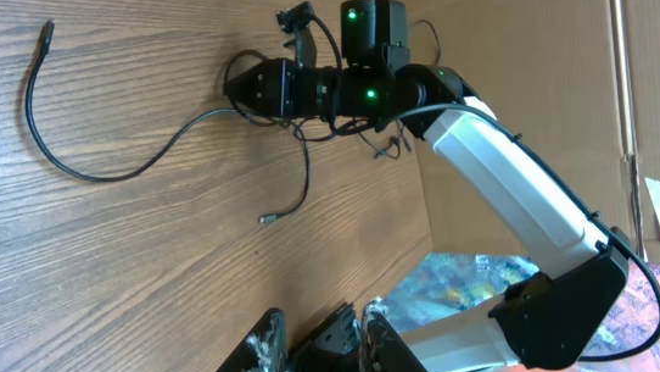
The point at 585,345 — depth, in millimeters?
339

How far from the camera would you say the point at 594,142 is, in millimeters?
782

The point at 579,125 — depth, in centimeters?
79.0

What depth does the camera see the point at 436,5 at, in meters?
0.895

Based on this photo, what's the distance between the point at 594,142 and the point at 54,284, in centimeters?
90.9

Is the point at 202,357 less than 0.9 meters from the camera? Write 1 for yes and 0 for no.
1

